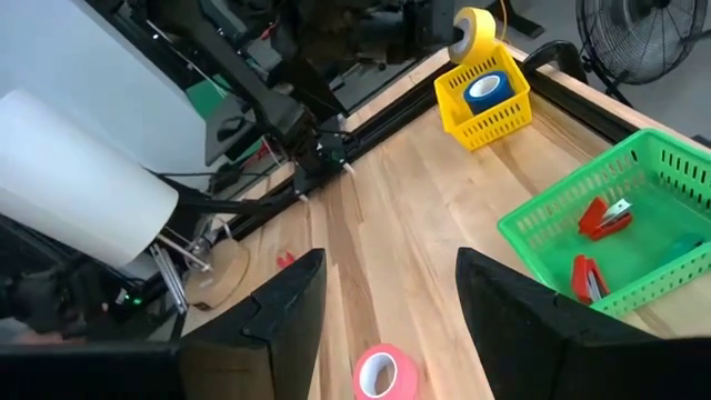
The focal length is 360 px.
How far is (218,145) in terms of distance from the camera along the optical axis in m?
1.140

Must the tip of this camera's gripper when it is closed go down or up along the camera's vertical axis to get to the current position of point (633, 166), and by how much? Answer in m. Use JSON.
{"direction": "up", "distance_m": 0.049}

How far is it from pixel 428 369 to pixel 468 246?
0.463 feet

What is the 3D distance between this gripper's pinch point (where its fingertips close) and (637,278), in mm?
281

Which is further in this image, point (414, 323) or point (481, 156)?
point (481, 156)

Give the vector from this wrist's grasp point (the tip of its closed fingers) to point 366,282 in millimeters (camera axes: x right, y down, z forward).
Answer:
(-5, 89, 360)

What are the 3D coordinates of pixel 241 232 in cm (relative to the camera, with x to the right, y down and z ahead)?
(-25.5, 6.9, 75.9)

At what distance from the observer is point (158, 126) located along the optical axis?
287.4 centimetres

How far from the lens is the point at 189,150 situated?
3.023 m

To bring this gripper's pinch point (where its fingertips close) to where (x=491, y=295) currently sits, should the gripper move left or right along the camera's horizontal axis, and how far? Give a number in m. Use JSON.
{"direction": "right", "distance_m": 0.019}

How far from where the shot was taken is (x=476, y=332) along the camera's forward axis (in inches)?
3.60

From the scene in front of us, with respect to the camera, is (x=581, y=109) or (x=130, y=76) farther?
(x=130, y=76)

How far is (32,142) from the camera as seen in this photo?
1.514 ft

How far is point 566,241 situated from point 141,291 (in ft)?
3.060

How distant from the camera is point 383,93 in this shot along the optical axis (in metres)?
0.810

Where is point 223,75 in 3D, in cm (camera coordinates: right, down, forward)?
(-21.7, -19.6, 55.9)

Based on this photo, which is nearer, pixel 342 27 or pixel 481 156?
pixel 342 27

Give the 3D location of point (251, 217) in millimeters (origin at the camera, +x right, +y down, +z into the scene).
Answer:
(-235, 36, 762)

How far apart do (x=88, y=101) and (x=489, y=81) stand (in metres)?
3.121

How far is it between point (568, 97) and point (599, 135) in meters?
0.079

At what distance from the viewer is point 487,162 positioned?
0.476 metres

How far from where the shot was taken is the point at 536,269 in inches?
11.25

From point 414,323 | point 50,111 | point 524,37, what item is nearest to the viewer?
point 414,323

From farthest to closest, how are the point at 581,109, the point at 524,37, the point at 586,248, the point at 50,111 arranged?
the point at 524,37
the point at 50,111
the point at 581,109
the point at 586,248

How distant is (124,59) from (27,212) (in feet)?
9.022

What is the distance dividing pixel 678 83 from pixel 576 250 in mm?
1551

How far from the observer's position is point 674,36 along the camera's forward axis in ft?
4.314
